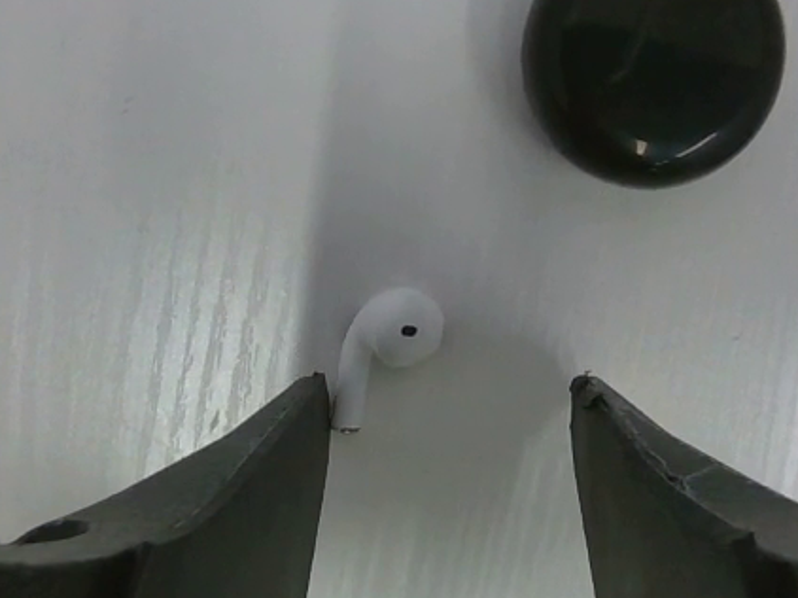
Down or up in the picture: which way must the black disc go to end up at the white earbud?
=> Down
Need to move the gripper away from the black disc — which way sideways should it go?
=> Left
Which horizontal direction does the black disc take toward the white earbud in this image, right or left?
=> Left
